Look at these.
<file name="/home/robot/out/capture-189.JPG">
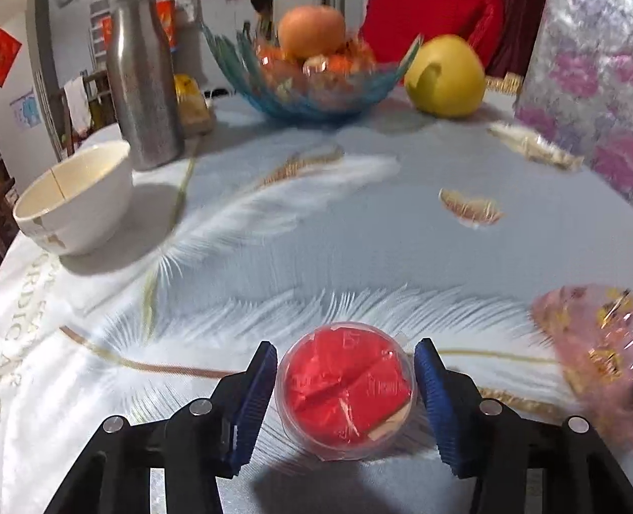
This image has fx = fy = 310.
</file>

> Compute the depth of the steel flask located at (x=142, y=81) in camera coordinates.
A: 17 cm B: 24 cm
B
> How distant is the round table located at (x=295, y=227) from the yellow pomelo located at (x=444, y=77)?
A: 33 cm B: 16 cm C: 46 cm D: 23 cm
A
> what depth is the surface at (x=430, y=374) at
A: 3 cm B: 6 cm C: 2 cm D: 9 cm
D
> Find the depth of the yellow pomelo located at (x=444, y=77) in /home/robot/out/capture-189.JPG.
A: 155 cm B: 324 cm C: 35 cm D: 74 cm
C
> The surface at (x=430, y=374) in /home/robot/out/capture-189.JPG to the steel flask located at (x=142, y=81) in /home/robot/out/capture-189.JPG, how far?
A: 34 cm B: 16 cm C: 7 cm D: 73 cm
A
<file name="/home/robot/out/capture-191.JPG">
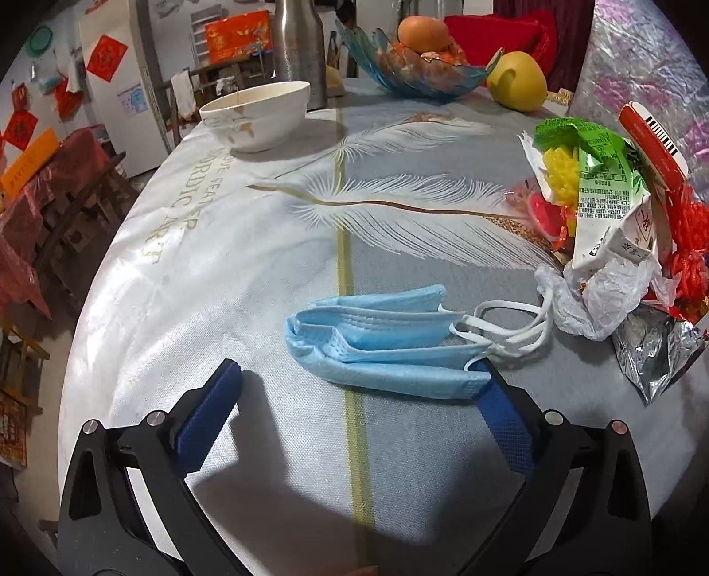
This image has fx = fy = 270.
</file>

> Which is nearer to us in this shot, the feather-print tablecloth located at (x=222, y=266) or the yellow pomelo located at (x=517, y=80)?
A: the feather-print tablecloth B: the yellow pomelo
A
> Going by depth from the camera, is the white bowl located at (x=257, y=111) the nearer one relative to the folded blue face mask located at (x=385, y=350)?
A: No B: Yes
A
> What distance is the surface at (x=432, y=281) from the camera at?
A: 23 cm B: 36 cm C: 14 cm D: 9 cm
C
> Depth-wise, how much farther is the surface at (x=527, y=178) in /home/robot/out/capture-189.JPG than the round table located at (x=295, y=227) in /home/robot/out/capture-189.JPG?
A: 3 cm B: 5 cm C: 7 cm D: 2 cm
C
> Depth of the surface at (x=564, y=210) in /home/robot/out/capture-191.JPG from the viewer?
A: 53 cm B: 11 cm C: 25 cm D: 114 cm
B
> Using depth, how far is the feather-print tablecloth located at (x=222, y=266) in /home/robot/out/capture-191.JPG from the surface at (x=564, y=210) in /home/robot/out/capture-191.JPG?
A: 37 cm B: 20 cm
B
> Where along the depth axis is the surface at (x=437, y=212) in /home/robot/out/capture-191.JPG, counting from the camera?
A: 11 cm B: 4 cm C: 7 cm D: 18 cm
D
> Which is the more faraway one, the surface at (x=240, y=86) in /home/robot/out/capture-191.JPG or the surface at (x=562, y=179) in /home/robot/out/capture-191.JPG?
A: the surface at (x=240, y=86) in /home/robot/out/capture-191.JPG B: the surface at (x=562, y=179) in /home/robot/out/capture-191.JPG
A
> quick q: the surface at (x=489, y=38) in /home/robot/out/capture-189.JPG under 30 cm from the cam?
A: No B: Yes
A
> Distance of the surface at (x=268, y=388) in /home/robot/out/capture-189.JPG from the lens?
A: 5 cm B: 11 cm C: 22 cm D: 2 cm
B
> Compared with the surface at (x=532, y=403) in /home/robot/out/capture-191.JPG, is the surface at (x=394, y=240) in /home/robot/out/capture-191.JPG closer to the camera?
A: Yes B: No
B
